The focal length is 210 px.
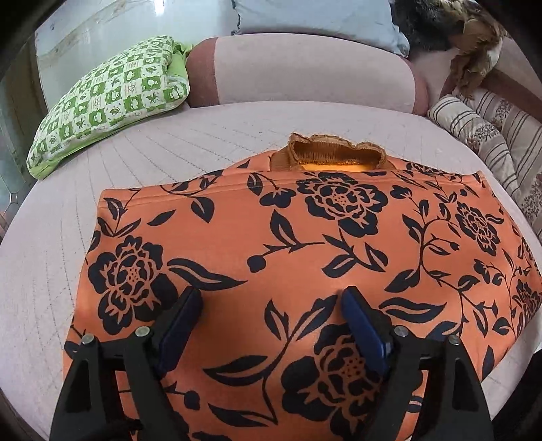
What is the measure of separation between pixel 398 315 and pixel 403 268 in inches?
1.50

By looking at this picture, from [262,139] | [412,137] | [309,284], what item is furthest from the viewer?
[412,137]

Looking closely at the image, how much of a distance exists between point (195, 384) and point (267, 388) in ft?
0.12

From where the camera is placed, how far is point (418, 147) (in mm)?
319

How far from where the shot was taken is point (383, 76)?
45.2 cm

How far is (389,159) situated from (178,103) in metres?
0.46

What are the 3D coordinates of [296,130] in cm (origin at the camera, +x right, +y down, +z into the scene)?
(4.2, -16.7, 31.5)

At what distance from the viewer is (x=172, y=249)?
0.442ft

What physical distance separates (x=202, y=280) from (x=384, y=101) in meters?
0.72

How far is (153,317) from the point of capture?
104mm

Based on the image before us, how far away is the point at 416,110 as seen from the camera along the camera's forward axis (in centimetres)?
50.8

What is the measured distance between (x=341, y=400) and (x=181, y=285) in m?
0.11

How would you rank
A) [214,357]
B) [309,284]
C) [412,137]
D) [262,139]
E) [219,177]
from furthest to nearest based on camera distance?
[412,137] → [262,139] → [219,177] → [309,284] → [214,357]

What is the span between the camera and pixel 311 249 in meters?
0.14

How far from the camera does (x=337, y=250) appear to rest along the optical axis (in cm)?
13.7

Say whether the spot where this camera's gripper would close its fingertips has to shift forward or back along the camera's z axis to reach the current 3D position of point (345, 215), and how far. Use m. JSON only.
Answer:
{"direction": "forward", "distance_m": 0.027}

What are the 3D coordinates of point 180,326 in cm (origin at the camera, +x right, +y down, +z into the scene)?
(-4.1, 4.3, 8.1)

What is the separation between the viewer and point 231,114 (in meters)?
0.38

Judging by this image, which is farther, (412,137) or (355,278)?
(412,137)

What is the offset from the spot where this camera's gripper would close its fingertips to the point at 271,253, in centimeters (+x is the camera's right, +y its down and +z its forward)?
(0.0, -2.1, 0.5)

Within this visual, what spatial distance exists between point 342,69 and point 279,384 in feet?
2.27

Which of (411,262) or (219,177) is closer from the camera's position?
(411,262)

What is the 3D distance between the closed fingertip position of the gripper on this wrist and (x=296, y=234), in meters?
0.04

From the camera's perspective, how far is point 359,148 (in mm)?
224

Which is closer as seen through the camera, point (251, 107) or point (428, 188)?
point (428, 188)

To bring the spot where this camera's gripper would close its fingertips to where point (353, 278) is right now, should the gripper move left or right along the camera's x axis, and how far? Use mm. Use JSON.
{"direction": "right", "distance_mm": 53}

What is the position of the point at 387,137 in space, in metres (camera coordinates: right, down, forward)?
(0.223, -0.180, 0.325)
